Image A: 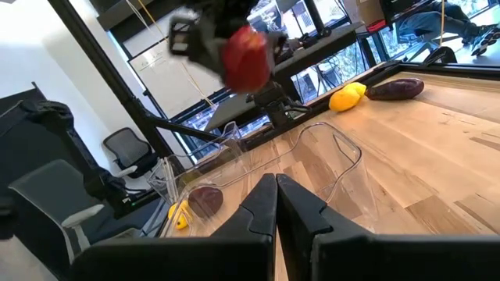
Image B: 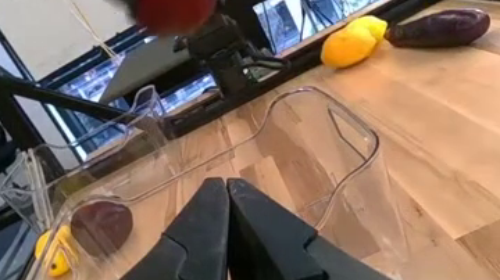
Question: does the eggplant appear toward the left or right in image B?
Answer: Right.

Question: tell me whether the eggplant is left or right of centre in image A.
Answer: Right.

